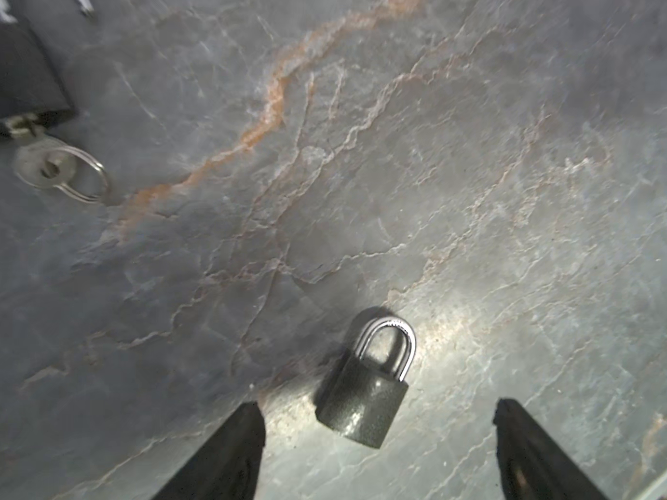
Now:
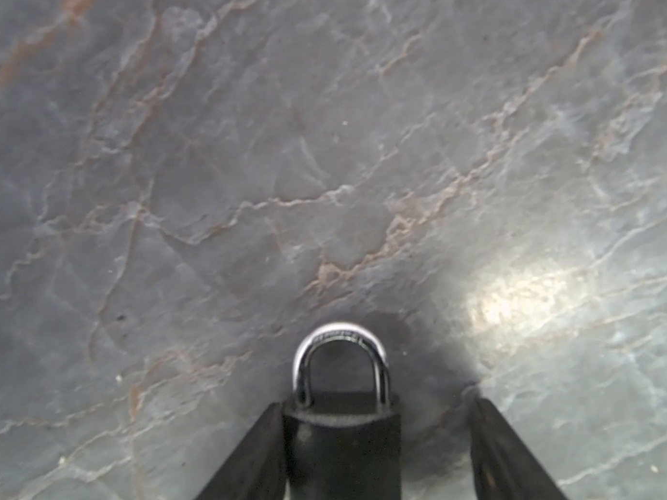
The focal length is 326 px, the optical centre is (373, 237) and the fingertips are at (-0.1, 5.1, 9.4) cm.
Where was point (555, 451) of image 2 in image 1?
[514, 389]
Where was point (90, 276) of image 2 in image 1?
[239, 311]
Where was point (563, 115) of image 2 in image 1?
[500, 207]
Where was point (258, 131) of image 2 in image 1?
[355, 214]
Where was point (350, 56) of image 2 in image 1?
[403, 176]
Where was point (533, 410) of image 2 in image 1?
[501, 366]
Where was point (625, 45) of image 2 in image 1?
[521, 175]
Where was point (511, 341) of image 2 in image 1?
[487, 325]
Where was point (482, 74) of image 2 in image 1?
[464, 186]
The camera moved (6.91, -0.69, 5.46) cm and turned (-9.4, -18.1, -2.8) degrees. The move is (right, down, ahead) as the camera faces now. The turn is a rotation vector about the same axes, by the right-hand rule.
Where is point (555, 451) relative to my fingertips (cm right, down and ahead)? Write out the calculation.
In image 1: (514, 389)
Lens distortion: small
Without the rotation = (514, 389) rotated by (9.4, 18.1, 2.8) degrees = (636, 362)
Shift in y = 362 − 451 = -89 px
Pixels from centre = 362 − 237 = 125 px
Depth = (focal length × move down − pixels from centre × move ahead) ÷ shift = (326 × (-0.69) − 125 × 5.46) ÷ (-89) = (-224.94 − 682.5) ÷ (-89) = -907.44 ÷ (-89) = 10.2 cm
Right of the camera ≈ 5.7 cm
Down from the camera ≈ 6.3 cm
Offset = (right, down, depth) − fingertips = (5.7, 6.3, 10.2) − (-0.1, 5.1, 9.4) = (5.8, 1.2, 0.8) cm
Between the fingers? no
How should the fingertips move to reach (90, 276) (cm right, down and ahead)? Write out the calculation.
In image 1: (239, 311)
Lens distortion: small
Without the rotation = (239, 311) rotated by (9.4, 18.1, 2.8) degrees = (349, 249)
Shift in x = 349 − 90 = 259 px
Pixels from centre = 349 − 373 = -24 px
Depth = (focal length × move right − pixels from centre × move ahead) ÷ shift = (326 × 6.91 − (-24) × 5.46) ÷ 259 = (2252.66 − (-131.04)) ÷ 259 = 2383.7 ÷ 259 = 9.2 cm
Right of the camera = (x − centre x) × depth ÷ focal length = (90 − 373) × 9.2 ÷ 326 = -8.0 cm
Down from the camera = (y − centre y) × depth ÷ focal length = (276 − 237) × 9.2 ÷ 326 = 1.1 cm
Offset = (right, down, depth) − fingertips = (-8.0, 1.1, 9.2) − (-0.1, 5.1, 9.4) = (-7.9, -4.0, -0.2) cm
Between the fingers? no
